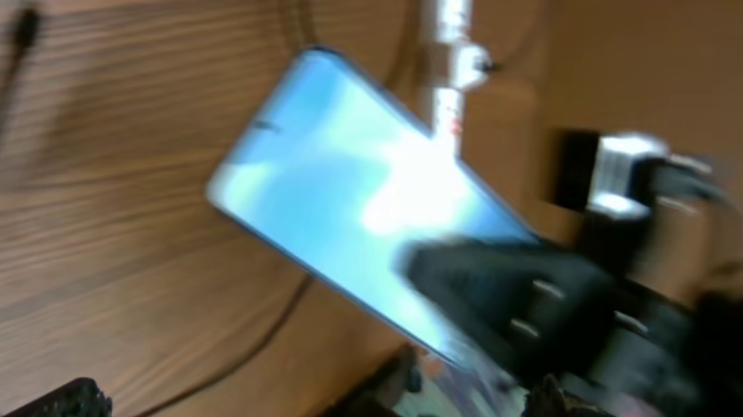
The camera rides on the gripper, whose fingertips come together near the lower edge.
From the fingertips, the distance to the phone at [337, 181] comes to 0.102m.
